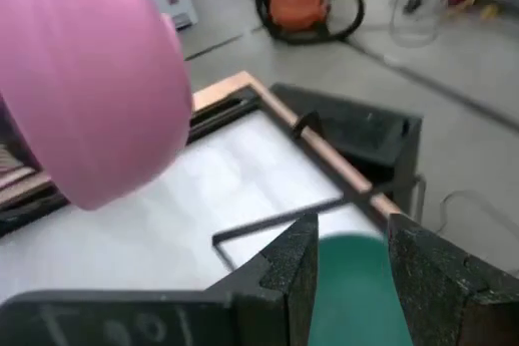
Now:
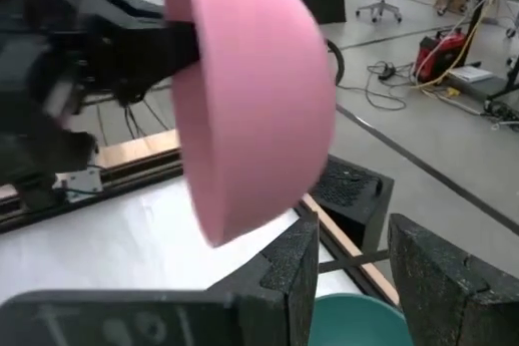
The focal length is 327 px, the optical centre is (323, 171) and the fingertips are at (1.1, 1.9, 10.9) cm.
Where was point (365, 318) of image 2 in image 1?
[373, 257]
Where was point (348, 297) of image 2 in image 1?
[356, 236]
